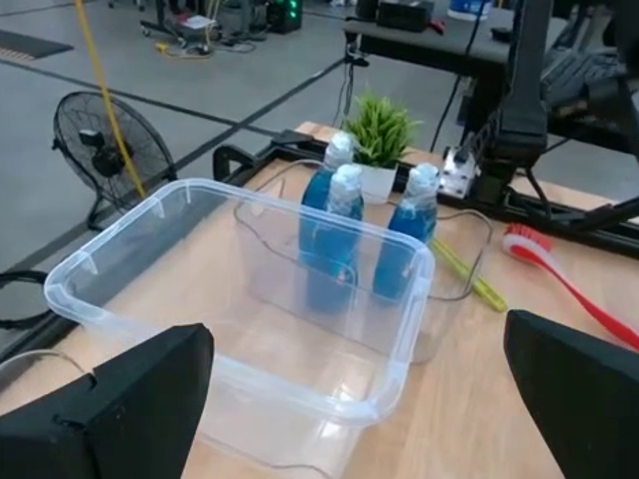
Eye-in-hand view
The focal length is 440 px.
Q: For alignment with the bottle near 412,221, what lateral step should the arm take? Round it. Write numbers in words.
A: Nine centimetres right.
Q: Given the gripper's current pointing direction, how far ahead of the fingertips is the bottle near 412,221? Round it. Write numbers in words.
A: Thirty-four centimetres.
